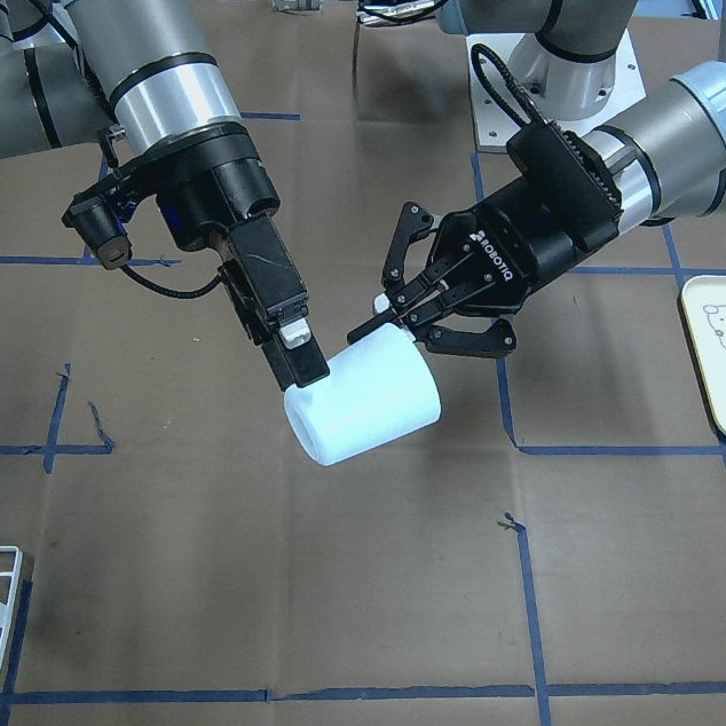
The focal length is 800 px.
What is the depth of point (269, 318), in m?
0.48
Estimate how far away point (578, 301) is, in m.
0.96
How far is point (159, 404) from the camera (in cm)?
87.0
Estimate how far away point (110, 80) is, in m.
0.51
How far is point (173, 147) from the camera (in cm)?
49.9
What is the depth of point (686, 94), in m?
0.55
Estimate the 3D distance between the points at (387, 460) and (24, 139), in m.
0.47
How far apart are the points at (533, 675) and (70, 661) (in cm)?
43.2
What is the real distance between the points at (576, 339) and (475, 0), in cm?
41.4
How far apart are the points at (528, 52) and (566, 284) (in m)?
0.33
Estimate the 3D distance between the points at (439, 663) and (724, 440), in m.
0.40
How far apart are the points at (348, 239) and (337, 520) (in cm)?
35.5
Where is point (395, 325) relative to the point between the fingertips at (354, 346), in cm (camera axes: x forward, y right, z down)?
-1.4, 2.7, -1.4
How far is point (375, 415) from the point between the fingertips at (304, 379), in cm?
5.4
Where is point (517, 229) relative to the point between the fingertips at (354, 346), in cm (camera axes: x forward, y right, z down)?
-1.7, 10.8, -7.8
